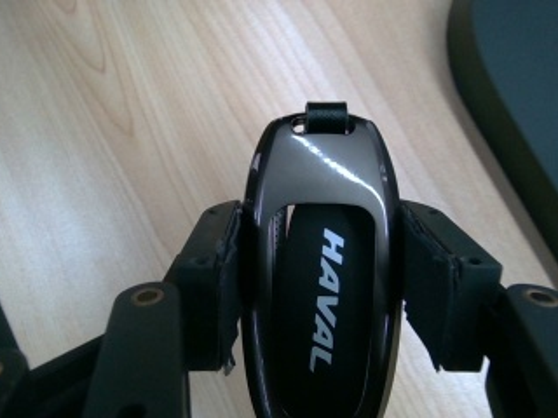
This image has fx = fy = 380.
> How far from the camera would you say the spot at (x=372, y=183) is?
Maybe 8.9 centimetres.
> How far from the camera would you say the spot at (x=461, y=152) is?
Maybe 19.8 centimetres.
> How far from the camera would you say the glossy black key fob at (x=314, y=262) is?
Maybe 8.9 centimetres.
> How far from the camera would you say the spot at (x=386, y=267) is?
Maybe 8.7 centimetres.
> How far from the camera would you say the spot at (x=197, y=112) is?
Maybe 20.5 centimetres.
